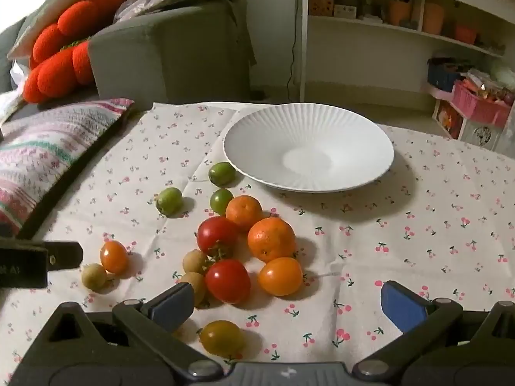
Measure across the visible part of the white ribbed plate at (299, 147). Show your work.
Real span ~ 20.9 cm
Opposite edges: (223, 148), (393, 148)
Apparent span = 393 - 223 = 170 px
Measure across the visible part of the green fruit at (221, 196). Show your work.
Real span ~ 2.7 cm
Opposite edges: (214, 211), (226, 189)
Apparent span = sqrt((226 - 214)**2 + (211 - 189)**2) = 25 px
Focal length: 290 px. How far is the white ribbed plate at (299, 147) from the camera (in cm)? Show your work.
Distance = focal length * real span / apparent span = 290 * 20.9 / 170 = 35.7 cm
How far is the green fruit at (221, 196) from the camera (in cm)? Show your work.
Distance = focal length * real span / apparent span = 290 * 2.7 / 25 = 31.3 cm
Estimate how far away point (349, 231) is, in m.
0.298
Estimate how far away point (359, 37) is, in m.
1.117
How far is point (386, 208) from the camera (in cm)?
32.4
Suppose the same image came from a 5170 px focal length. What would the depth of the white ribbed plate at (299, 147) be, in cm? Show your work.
Distance = focal length * real span / apparent span = 5170 * 20.9 / 170 = 635.6 cm
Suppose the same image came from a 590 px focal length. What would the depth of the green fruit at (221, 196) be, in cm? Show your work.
Distance = focal length * real span / apparent span = 590 * 2.7 / 25 = 63.7 cm
